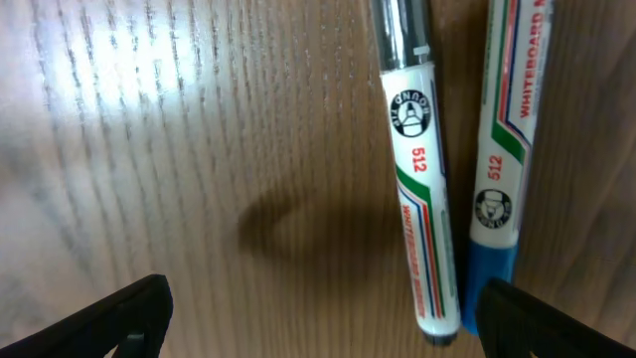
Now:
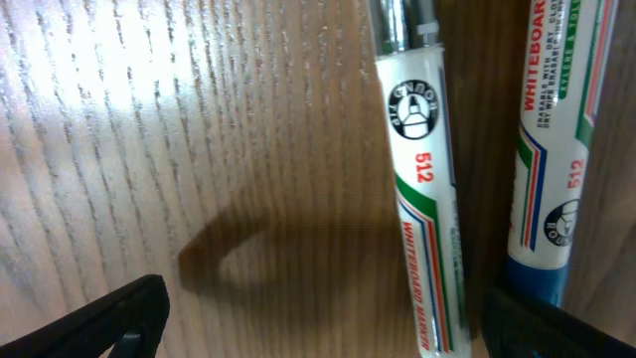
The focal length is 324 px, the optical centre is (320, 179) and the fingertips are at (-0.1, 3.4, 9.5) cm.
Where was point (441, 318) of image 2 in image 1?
[435, 289]
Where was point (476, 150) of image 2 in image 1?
[463, 145]
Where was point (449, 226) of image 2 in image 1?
[440, 208]
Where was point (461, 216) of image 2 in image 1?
[450, 200]
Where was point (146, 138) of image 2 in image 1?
[191, 136]
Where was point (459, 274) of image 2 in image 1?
[449, 250]
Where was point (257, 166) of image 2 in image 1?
[282, 160]
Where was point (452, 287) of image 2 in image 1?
[444, 262]
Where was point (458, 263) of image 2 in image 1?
[448, 240]
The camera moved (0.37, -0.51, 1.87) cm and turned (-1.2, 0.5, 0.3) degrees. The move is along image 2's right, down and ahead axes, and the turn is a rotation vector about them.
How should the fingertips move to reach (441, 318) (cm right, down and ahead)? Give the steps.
Match in image 1: (435, 289)
Lens distortion: small
Without the rotation = (435, 289) rotated by (1.2, -0.5, -0.3) degrees = (432, 281)
Disparity in y = 281 − 318 = -37 px
Pixels from centre = 281 − 179 = 102 px
Depth = (focal length × move down − pixels from centre × move ahead) ÷ disparity = (324 × (-0.51) − 102 × 1.87) ÷ (-37) = (-165.24 − 190.74) ÷ (-37) = -355.98 ÷ (-37) = 9.6 cm
Right of the camera = (x − centre x) × depth ÷ focal length = (441 − 320) × 9.6 ÷ 324 = 3.6 cm
Down from the camera = (y − centre y) × depth ÷ focal length = (318 − 179) × 9.6 ÷ 324 = 4.1 cm
From the fingertips = (right, down, depth) − fingertips = (3.6, 4.1, 9.6) − (-0.1, 3.4, 9.5) = (3.7, 0.7, 0.1) cm
Between the fingers? maybe
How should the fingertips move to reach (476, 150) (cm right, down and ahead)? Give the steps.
Match in image 1: (463, 145)
Lens distortion: small
Without the rotation = (463, 145) rotated by (1.2, -0.5, -0.3) degrees = (460, 138)
Disparity in x = 460 − 476 = -16 px
Pixels from centre = 460 − 320 = 140 px
Depth = (focal length × move right − pixels from centre × move ahead) ÷ disparity = (324 × 0.37 − 140 × 1.87) ÷ (-16) = (119.88 − 261.8) ÷ (-16) = -141.92 ÷ (-16) = 8.9 cm
Right of the camera = (x − centre x) × depth ÷ focal length = (476 − 320) × 8.9 ÷ 324 = 4.3 cm
Down from the camera = (y − centre y) × depth ÷ focal length = (150 − 179) × 8.9 ÷ 324 = -0.8 cm
From the fingertips = (right, down, depth) − fingertips = (4.3, -0.8, 8.9) − (-0.1, 3.4, 9.5) = (4.4, -4.2, -0.6) cm
Between the fingers? no
